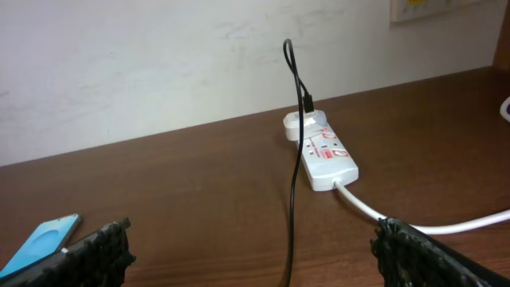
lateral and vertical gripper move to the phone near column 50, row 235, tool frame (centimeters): 29.8 to the left, 20.9 down
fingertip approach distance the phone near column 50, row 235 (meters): 0.211
